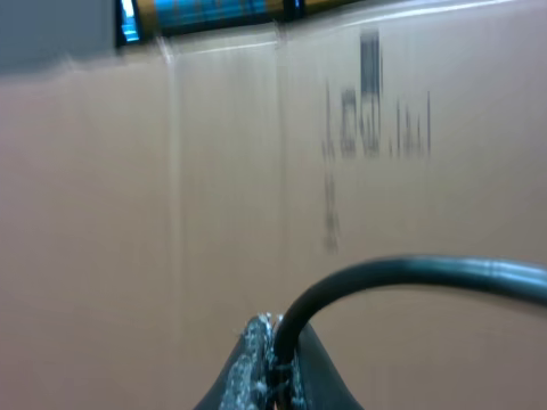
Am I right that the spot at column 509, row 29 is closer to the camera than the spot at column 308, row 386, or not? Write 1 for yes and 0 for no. 0
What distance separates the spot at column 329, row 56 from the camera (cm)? 40.4
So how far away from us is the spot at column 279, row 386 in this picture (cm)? 7.1
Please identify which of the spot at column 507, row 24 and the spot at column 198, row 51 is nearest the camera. spot at column 507, row 24
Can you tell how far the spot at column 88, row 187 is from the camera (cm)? 49.8
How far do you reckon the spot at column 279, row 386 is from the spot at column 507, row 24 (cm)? 42.6
